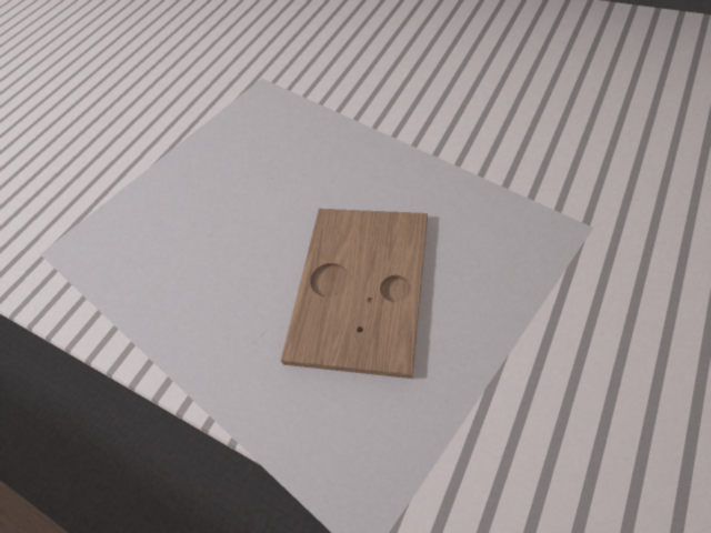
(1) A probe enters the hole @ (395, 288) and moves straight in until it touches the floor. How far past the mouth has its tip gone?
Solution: 0.7 centimeters.
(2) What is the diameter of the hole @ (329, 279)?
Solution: 3.7 centimeters.
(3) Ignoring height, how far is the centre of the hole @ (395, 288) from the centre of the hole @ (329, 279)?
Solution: 6.1 centimeters.
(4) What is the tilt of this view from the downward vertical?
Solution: 34°.
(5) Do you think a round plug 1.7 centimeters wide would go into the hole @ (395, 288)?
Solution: Yes.
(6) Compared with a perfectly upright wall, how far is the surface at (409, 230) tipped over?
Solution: 90°.
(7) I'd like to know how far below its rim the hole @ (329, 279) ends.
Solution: 0.5 centimeters.
